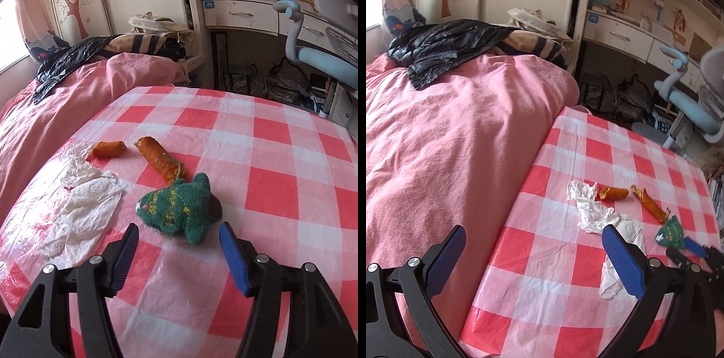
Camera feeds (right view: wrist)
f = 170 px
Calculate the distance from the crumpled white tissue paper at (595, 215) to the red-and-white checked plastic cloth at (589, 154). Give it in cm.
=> about 12.6 cm
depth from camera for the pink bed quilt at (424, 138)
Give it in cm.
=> about 19.7 cm
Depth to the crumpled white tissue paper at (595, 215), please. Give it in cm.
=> about 22.5 cm
